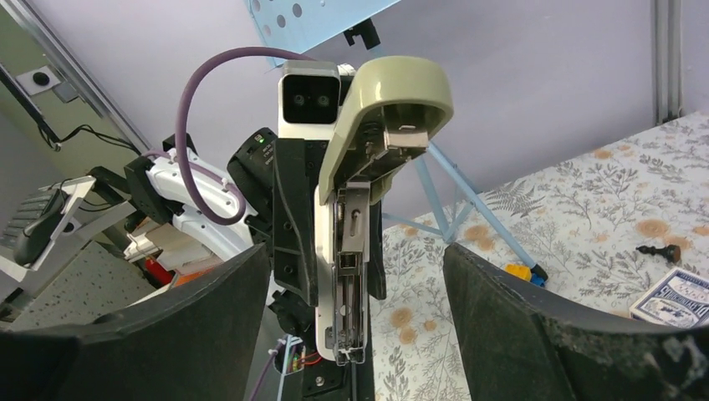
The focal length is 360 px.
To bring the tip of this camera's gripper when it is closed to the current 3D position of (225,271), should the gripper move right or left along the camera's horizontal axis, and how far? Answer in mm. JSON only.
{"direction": "left", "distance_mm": 38}

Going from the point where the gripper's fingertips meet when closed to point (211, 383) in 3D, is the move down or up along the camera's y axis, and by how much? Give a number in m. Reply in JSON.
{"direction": "down", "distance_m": 0.027}

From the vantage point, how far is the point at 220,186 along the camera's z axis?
1.426ft

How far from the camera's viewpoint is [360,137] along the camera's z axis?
4.66 inches

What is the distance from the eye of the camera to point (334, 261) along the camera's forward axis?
0.18 metres

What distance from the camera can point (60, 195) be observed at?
68.4 centimetres

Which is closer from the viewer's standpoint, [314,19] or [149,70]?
[314,19]

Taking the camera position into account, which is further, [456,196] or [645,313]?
[456,196]

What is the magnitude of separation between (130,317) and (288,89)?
8.43 inches

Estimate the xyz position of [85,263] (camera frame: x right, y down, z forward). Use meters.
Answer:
(-1.658, 0.359, 2.179)

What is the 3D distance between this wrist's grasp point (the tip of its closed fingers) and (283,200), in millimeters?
96

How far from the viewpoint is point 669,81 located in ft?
2.30

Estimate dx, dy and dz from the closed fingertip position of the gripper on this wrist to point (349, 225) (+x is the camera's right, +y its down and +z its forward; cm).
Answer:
(-0.3, -0.8, 2.0)

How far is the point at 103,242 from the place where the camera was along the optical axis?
2.40 metres

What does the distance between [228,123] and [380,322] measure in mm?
489

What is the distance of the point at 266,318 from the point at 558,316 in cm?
75.6

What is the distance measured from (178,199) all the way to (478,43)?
1.918 ft

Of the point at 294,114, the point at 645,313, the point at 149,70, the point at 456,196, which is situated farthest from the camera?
the point at 456,196

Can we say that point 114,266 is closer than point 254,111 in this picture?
No

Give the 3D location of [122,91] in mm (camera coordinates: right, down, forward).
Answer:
(-461, -222, 701)

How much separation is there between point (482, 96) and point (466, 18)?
0.15m

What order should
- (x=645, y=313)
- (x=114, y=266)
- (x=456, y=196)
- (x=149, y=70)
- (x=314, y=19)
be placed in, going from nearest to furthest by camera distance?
(x=645, y=313), (x=314, y=19), (x=149, y=70), (x=456, y=196), (x=114, y=266)

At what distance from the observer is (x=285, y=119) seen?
10.77 inches

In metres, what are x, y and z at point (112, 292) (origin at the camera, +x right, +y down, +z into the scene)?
(-1.556, 0.559, 2.269)

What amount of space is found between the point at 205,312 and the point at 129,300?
2782mm

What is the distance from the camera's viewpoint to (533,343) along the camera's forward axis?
72mm

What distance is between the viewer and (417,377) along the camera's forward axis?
50.9 centimetres
